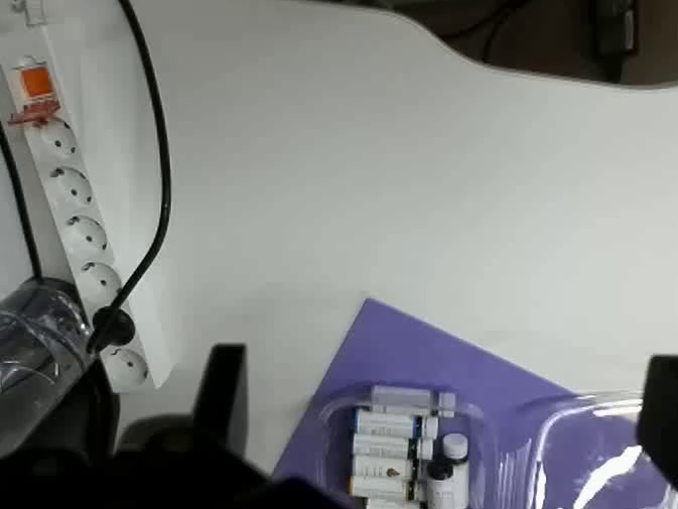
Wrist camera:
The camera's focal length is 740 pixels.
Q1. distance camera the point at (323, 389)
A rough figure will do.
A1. 68 centimeters from the camera.

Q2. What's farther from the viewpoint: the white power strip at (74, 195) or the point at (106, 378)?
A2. The point at (106, 378) sits farther back.

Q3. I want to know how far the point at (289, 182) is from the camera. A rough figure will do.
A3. 61 centimeters.

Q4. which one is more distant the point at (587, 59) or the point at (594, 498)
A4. The point at (587, 59) lies farther out.

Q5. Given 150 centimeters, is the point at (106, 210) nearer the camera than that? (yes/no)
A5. Yes.

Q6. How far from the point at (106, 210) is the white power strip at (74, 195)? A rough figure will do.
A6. About 3 centimeters.

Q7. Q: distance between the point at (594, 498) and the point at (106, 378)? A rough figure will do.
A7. roughly 48 centimeters

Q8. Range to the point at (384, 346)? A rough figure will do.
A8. 65 centimeters.

